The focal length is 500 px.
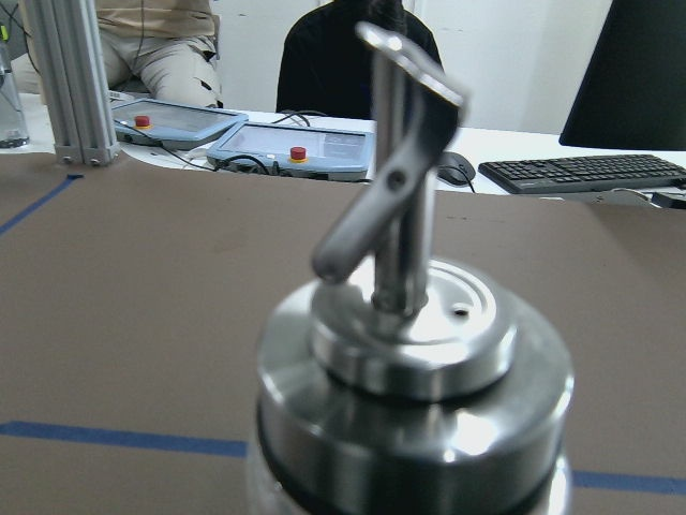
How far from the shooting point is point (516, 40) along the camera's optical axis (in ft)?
7.265

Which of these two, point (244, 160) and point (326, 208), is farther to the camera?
point (244, 160)

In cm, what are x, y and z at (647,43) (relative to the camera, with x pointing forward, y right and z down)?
(64.5, 39.7, -27.7)

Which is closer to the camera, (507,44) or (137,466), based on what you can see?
(137,466)

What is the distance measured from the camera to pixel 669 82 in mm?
653

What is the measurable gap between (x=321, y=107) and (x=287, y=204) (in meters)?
0.715

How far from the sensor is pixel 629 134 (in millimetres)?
687

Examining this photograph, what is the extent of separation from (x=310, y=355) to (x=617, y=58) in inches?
26.00

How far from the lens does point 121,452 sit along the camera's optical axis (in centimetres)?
29.7

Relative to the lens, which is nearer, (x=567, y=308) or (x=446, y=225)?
(x=567, y=308)

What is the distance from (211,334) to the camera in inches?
15.64

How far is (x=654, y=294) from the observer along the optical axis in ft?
1.724

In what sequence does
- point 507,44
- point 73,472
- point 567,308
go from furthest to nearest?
point 507,44 > point 567,308 > point 73,472

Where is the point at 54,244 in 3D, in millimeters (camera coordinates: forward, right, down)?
(485, -284, -11)

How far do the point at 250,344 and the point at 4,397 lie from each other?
0.164 meters

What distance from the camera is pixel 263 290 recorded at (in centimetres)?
45.8

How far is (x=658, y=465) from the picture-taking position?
0.332m

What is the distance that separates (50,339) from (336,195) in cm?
38.2

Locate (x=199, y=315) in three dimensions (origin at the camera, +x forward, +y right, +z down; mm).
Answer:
(415, -121, 50)

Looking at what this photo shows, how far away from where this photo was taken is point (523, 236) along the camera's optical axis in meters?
0.612

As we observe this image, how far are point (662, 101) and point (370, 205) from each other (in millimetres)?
664

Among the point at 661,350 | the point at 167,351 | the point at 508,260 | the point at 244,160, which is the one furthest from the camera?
the point at 244,160

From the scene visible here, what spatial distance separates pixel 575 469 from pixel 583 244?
1.176 ft
